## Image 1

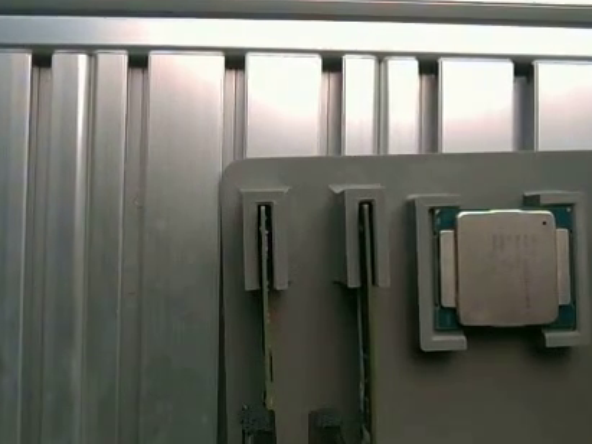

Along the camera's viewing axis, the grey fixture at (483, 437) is 227 mm out.
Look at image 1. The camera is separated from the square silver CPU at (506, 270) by 214 mm.
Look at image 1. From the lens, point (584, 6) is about 242 mm away.
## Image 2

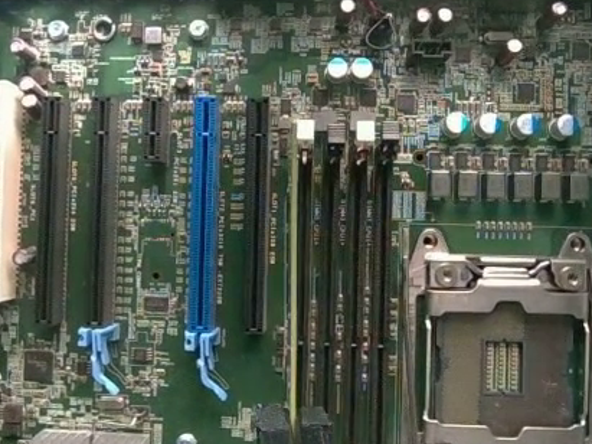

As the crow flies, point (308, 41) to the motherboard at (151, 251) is 106 mm.
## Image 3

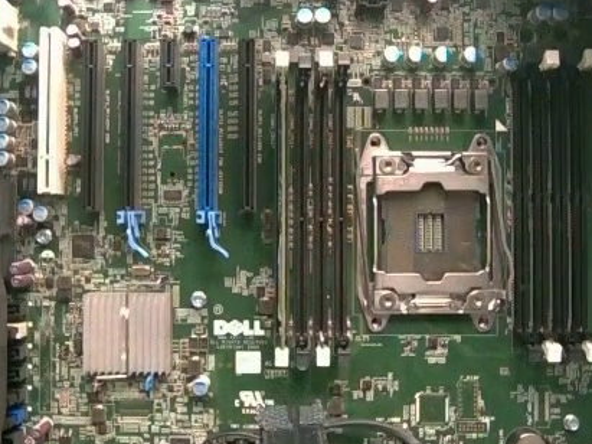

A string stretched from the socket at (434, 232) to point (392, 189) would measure 33 mm.
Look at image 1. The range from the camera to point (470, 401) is 227 mm.
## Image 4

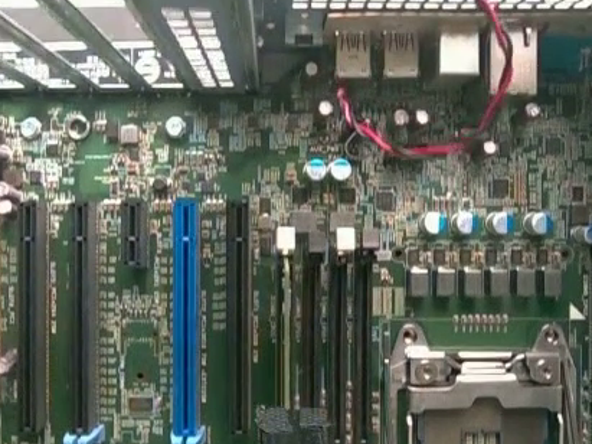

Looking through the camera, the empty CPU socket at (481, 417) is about 229 mm away.
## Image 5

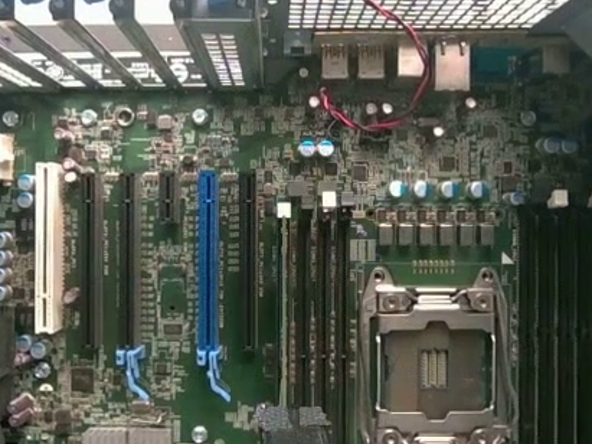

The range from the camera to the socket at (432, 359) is 299 mm.
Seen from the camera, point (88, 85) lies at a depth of 284 mm.
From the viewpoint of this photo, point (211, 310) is 286 mm away.
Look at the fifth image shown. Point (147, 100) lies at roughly 295 mm from the camera.
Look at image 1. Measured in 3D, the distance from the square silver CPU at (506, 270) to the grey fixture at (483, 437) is 68 mm.
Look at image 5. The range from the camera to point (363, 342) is 296 mm.
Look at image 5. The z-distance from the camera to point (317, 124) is 298 mm.
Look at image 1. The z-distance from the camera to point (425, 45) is 237 mm.
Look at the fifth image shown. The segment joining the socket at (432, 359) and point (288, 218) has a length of 106 mm.
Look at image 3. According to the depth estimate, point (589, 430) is 309 mm from the camera.
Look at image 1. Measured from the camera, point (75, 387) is 223 mm away.
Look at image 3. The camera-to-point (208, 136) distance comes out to 296 mm.
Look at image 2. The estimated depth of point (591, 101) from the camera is 227 mm.
